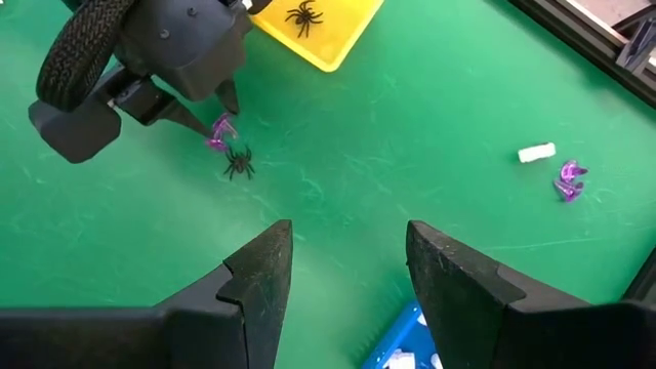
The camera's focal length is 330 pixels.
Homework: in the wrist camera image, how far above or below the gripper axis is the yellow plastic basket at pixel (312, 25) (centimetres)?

up by 8.5

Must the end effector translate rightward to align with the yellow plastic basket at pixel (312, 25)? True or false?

False

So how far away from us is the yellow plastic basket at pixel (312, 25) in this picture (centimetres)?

31.2

